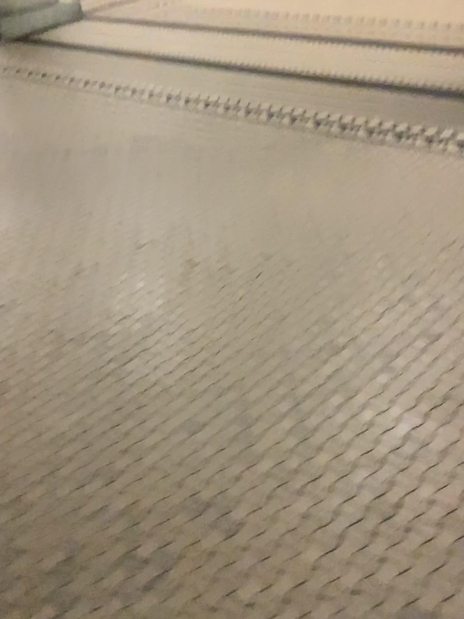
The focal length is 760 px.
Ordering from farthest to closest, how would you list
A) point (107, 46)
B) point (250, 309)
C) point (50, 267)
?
point (107, 46) → point (50, 267) → point (250, 309)

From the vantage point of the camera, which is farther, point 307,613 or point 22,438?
point 22,438

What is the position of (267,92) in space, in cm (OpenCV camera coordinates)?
(16, -95, 334)

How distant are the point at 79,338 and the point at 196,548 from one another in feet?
2.44

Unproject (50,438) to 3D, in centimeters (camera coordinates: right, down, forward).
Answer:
(-38, 27, 157)

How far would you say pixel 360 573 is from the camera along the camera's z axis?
121 cm

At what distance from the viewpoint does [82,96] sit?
368 centimetres

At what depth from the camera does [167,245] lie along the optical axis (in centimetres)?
224

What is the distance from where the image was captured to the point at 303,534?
4.24 ft

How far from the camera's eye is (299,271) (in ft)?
6.63

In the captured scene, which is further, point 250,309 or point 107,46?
point 107,46

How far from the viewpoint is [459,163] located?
2.50m

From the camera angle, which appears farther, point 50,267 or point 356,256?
point 50,267

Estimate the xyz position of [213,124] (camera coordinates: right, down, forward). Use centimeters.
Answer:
(-7, -76, 313)

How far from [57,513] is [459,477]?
0.73 meters

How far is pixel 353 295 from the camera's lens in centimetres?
189

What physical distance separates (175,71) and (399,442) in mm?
2868

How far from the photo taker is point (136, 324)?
74.7 inches

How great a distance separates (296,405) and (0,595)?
26.2 inches

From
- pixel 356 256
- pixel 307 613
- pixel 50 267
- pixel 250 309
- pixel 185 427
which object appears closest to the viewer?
pixel 307 613

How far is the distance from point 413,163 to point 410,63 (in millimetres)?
1157

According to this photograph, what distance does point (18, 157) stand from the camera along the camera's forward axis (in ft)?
10.0

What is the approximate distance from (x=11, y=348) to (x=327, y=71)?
7.52 ft
